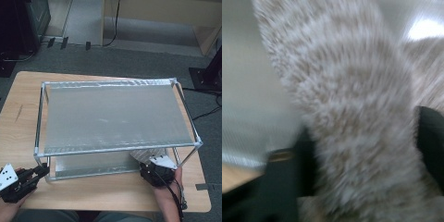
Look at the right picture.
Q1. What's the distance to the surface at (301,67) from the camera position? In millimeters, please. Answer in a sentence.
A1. The depth of the surface at (301,67) is 87mm.

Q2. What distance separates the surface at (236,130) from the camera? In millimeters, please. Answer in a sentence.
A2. The camera is separated from the surface at (236,130) by 150mm.

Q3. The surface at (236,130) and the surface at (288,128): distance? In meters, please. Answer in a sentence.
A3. The straight-line distance between the surface at (236,130) and the surface at (288,128) is 0.035m.

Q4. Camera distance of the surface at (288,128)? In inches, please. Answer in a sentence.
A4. From where the picture was taken, the surface at (288,128) is about 5.9in away.

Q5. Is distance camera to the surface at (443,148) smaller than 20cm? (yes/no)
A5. Yes

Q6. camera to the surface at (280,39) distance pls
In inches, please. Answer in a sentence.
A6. The z-distance from the camera to the surface at (280,39) is 3.5in.

